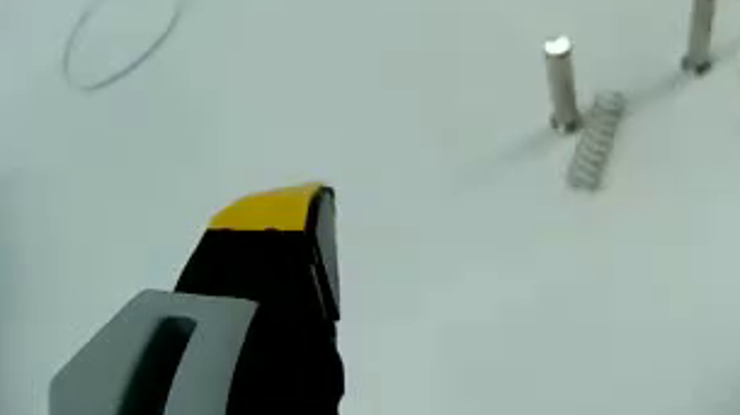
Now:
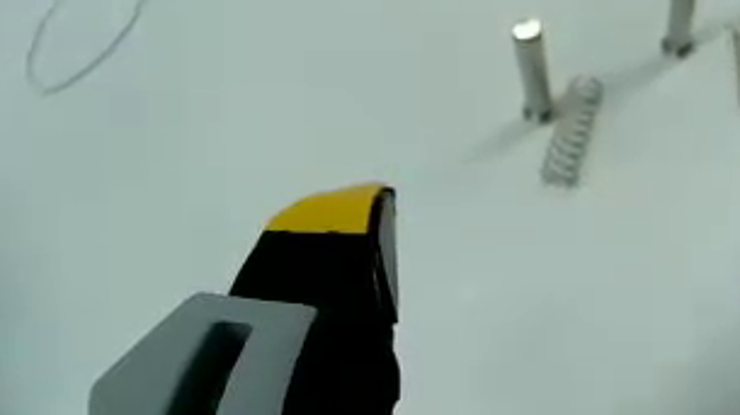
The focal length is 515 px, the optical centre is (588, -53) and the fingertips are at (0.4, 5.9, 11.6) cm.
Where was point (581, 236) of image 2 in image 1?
[602, 240]
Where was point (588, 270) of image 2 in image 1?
[606, 269]
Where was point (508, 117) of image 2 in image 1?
[536, 126]
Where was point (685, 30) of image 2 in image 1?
[703, 49]
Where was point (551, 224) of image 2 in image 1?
[575, 228]
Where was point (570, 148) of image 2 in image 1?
[593, 156]
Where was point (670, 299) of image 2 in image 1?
[682, 297]
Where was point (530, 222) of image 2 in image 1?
[554, 225]
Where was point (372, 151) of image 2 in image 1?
[400, 155]
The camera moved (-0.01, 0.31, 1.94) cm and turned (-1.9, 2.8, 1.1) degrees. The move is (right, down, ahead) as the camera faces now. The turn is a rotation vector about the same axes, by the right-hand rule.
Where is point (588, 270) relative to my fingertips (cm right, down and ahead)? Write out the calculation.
Match in image 1: (606, 269)
Lens distortion: significant, but it mostly cancels in the depth
With the camera's turn undone = (606, 269) rotated by (1.9, -2.8, -1.1) degrees = (587, 245)
Disparity in y = 245 − 270 = -25 px
Pixels from centre = 245 − (-53) = 298 px
Depth = (focal length × move down − pixels from centre × move ahead) ÷ disparity = (515 × 0.31 − 298 × 1.94) ÷ (-25) = (159.65 − 578.12) ÷ (-25) = -418.47 ÷ (-25) = 16.7 cm
Right of the camera ≈ 0.0 cm
Down from the camera ≈ 12.2 cm
Offset = (right, down, depth) − fingertips = (0.0, 12.2, 16.7) − (0.4, 5.9, 11.6) = (-0.4, 6.3, 5.1) cm
Would the fingertips close on that exact spot? no
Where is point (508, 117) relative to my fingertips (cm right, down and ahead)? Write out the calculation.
Match in image 1: (536, 126)
Lens distortion: small
With the camera's turn undone = (536, 126) rotated by (1.9, -2.8, -1.1) degrees = (514, 109)
Disparity in y = 109 − 117 = -8 px, too small to triangulate
Depth by eye ≈ 23.5 cm
Right of the camera ≈ -3.9 cm
Down from the camera ≈ 8.2 cm
Offset = (right, down, depth) − fingertips = (-3.9, 8.2, 23.5) − (0.4, 5.9, 11.6) = (-4.3, 2.3, 11.9) cm
Would the fingertips close on that exact spot? no
